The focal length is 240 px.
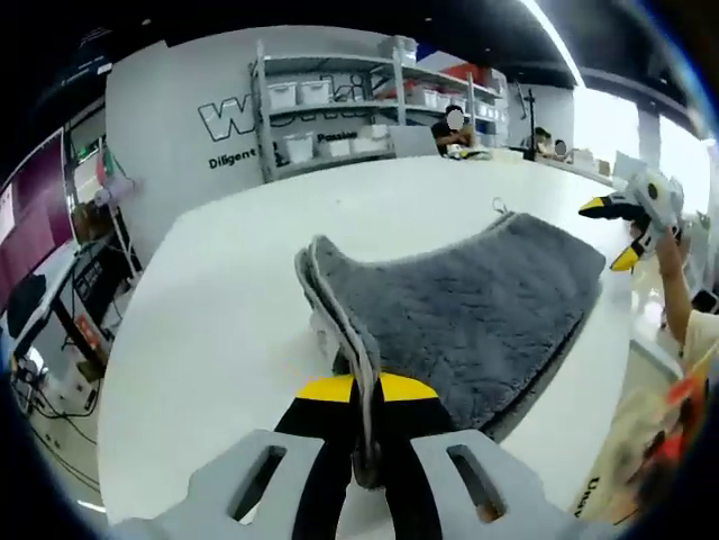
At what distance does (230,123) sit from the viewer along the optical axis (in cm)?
186.3

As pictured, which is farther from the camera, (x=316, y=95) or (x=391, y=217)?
(x=316, y=95)

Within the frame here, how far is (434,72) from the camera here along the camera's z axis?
2.193 metres

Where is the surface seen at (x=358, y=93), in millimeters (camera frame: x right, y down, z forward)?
(-60, -2249, 2457)

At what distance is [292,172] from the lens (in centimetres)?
236.1

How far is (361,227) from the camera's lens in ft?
1.295

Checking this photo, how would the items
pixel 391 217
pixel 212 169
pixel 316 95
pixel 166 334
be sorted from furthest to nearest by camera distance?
pixel 212 169 → pixel 316 95 → pixel 391 217 → pixel 166 334

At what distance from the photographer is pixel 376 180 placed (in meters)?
0.732

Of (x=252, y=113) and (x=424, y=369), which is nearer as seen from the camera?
(x=424, y=369)

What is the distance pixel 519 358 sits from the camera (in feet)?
0.435

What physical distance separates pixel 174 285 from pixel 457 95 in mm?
4465

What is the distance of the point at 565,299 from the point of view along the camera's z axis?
0.161m

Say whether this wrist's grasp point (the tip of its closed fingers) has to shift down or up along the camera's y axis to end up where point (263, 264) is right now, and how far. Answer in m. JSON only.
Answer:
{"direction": "up", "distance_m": 0.057}

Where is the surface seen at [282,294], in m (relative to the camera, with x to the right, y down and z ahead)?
(-0.091, 0.027, 0.256)

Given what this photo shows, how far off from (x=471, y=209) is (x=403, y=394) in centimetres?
45.0

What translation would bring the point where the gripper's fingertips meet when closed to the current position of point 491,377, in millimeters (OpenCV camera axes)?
(85, 19, 2)

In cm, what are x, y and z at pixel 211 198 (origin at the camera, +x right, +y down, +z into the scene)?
(-162.1, -76.0, 209.5)

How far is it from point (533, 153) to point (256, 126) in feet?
9.168

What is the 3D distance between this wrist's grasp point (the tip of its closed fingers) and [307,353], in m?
0.075

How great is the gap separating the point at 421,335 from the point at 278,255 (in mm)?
251

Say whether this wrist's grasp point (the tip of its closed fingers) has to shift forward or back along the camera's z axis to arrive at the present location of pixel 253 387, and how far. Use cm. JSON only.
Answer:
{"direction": "forward", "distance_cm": 2.9}

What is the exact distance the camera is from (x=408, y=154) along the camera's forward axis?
163.1 cm

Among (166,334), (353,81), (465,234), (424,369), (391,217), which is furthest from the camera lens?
(353,81)

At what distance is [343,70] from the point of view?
2.117 meters

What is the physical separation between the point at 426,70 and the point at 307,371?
10.880ft

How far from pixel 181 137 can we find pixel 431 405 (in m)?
2.761

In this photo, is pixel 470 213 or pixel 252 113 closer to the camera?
pixel 470 213
